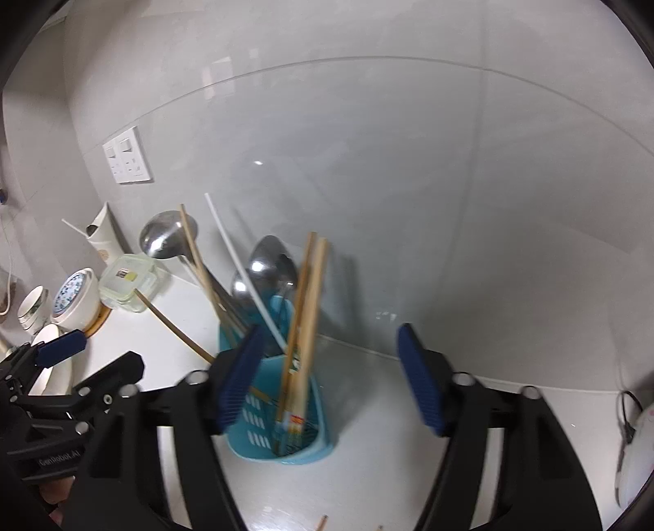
Question: Determine whether the steel ladle @ (163, 239) is located at a distance greater than 4 inches from the camera. Write 1 for yes and 0 for no.
Answer: 1

Question: camera to the surface at (283, 294) distance pls
No need to be exact.
Answer: 10 inches

Question: What's the camera depth reading for the blue slotted utensil holder @ (294, 445)? No need to be exact.
Answer: 9 inches

